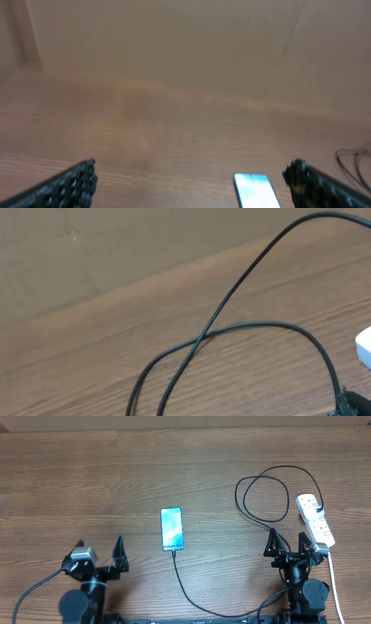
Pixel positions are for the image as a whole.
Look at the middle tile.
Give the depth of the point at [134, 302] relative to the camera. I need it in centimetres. About 58.0 cm.
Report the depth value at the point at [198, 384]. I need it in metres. About 0.378 m.
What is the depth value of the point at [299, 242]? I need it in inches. About 22.0 in.
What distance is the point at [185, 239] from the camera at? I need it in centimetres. About 61.7 cm.
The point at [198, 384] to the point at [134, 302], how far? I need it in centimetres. About 24.2 cm.
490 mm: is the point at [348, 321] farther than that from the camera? No.
